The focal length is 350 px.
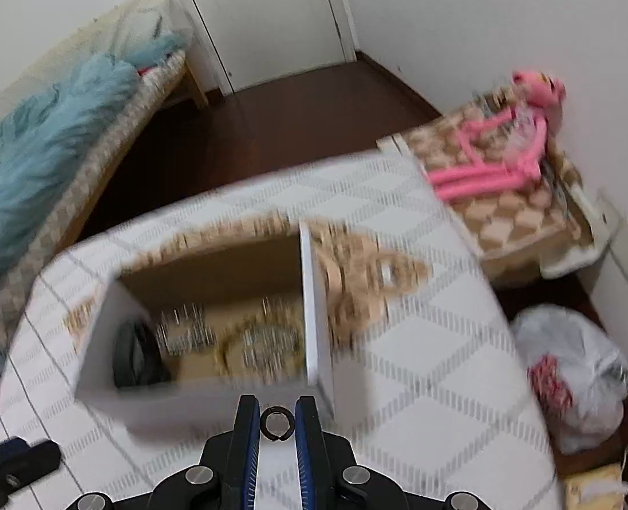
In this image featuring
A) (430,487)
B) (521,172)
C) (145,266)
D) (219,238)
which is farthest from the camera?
(521,172)

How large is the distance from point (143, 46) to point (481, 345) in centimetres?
205.4

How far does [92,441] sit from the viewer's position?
0.238 meters

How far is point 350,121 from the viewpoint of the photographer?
4.946 feet

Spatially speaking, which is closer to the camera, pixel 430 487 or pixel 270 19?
pixel 430 487

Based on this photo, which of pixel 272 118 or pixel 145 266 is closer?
pixel 145 266

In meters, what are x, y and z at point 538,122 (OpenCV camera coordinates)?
(0.450, -0.284, 0.569)

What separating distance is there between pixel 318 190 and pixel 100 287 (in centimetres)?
29.1

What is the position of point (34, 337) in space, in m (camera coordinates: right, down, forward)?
(-0.370, 0.095, 0.352)

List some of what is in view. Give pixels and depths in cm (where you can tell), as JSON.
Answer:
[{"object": "blue blanket", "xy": [10, 202], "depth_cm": 50.8}, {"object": "plastic bag", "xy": [571, 368], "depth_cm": 43.4}, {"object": "small dark ring", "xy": [276, 423]}]

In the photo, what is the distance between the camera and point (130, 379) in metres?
0.223

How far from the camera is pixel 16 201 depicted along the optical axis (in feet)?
1.708

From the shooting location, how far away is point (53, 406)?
0.271 meters

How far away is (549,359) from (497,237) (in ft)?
0.784

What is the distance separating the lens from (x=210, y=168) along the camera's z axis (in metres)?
1.477

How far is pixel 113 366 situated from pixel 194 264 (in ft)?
0.346

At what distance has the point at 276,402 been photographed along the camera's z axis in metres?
0.191

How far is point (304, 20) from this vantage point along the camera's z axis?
1.934m
